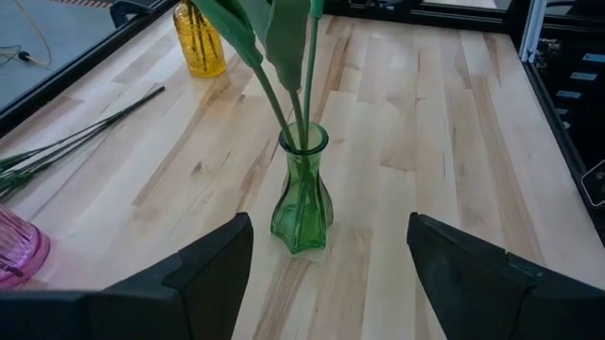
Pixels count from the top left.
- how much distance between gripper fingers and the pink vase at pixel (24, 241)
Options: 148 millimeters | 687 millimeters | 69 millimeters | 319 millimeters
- 319 millimeters
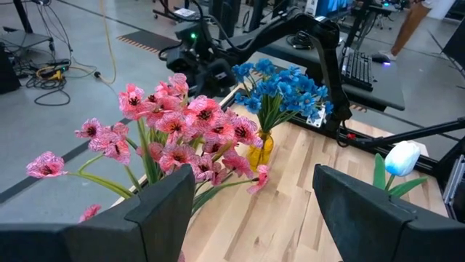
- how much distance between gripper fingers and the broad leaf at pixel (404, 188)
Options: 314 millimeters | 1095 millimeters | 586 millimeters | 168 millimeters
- 314 millimeters
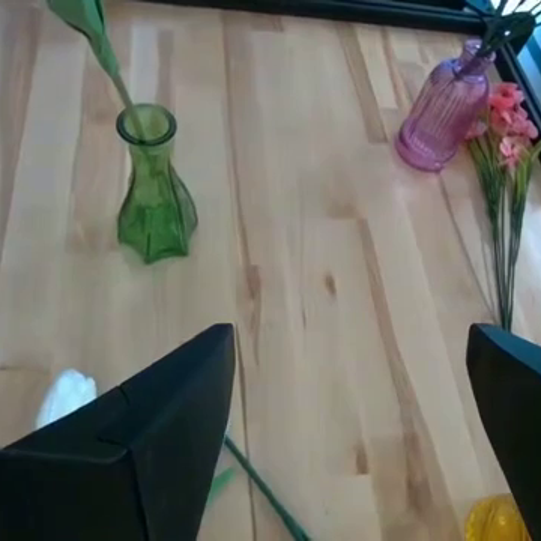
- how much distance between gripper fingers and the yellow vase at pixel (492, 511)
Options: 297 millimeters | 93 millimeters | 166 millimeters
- 297 millimeters
